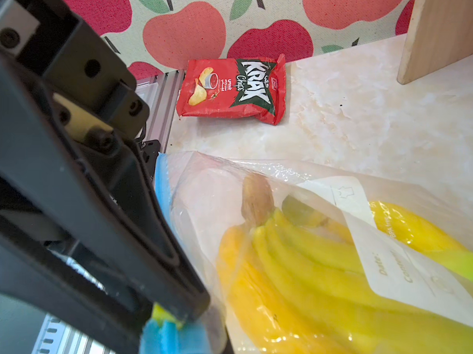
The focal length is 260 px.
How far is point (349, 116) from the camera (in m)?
0.394
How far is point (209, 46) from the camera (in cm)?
58.3
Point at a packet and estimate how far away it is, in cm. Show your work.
Position in the image: (231, 88)
Endpoints: (182, 85), (286, 89)
Apparent size = √((286 - 182)² + (89 - 85)²) = 104 px
Physical size ≈ 19.0 cm
Depth = focal length × physical size / apparent size = 260 × 19.0 / 104 = 47.5 cm
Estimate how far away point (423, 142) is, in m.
0.334
